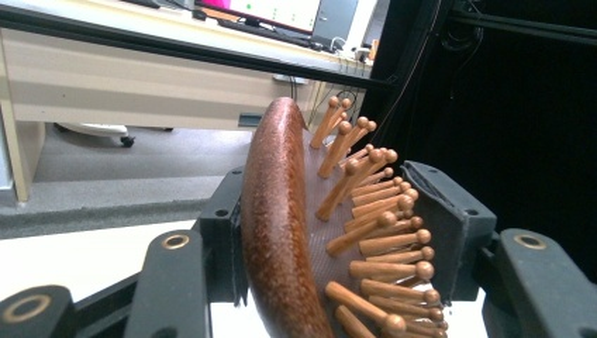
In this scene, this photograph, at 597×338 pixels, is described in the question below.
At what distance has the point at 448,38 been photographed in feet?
4.09

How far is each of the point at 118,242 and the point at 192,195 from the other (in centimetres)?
115.1

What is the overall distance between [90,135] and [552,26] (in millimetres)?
2054

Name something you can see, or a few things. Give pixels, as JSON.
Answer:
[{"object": "wooden hairbrush", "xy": [282, 233]}]

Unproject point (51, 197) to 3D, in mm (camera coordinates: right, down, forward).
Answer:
(-961, 111, 1175)

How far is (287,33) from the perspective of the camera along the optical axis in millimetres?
1587

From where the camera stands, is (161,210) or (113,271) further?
(161,210)

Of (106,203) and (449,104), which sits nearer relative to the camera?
(106,203)

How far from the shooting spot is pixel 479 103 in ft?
4.02

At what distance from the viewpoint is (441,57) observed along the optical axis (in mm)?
1271

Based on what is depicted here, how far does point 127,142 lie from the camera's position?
1632 mm

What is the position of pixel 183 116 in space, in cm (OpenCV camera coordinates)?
(-48.4, -22.3, 128.1)

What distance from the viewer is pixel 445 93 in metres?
1.33

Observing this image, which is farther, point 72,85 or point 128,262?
point 72,85

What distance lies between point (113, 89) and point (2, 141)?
1.241ft

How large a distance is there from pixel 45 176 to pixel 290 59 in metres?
1.14

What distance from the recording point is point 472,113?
1254mm

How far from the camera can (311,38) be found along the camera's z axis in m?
1.61
